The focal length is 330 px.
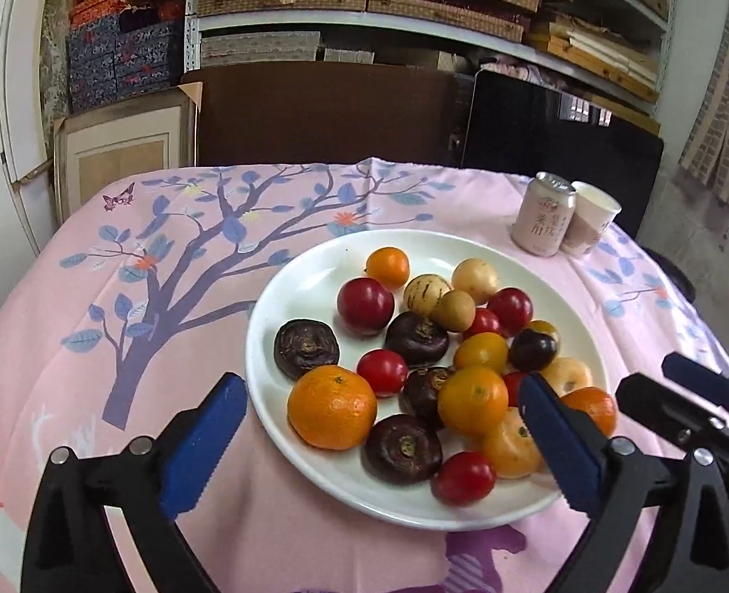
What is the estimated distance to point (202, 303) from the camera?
0.26 metres

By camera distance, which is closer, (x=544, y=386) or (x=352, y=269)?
(x=544, y=386)

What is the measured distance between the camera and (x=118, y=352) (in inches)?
8.24

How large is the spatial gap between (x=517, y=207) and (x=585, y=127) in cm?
84.2

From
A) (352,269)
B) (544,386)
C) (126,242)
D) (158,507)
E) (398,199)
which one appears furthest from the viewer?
(398,199)

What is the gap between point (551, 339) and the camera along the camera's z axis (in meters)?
0.19

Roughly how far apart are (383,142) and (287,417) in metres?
1.00

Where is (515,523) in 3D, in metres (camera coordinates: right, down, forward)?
(0.086, 0.136, 0.148)

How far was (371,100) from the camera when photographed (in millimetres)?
906

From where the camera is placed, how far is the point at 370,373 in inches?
7.64

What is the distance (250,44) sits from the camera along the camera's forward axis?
78.6 centimetres

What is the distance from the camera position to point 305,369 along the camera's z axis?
197 mm

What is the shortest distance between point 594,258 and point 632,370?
19.3 cm

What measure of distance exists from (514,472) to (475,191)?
419mm

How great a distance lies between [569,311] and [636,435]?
12.6 centimetres

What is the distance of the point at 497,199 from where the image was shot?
18.24 inches

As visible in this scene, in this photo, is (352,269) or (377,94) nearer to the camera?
(352,269)

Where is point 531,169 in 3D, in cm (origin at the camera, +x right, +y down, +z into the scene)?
(57.3, -43.6, 98.3)

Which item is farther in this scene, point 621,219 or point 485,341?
point 621,219

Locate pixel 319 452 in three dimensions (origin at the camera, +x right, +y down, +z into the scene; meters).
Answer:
(-0.024, 0.080, 0.158)

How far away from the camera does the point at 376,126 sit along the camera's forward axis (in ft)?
3.14

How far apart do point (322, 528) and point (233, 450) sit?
69 mm

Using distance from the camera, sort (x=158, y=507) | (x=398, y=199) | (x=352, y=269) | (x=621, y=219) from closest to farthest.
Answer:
1. (x=158, y=507)
2. (x=352, y=269)
3. (x=398, y=199)
4. (x=621, y=219)
